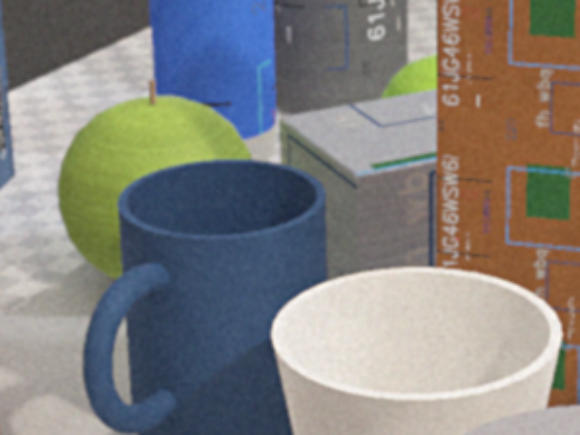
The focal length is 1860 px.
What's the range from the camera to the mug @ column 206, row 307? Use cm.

62.8

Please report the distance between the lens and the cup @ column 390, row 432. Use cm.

53.4

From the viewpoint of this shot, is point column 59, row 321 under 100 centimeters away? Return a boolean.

true

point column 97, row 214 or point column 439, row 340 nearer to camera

point column 439, row 340

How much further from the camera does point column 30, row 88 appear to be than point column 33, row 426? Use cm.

34.3

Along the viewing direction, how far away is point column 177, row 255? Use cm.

62.3

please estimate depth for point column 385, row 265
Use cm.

73.9

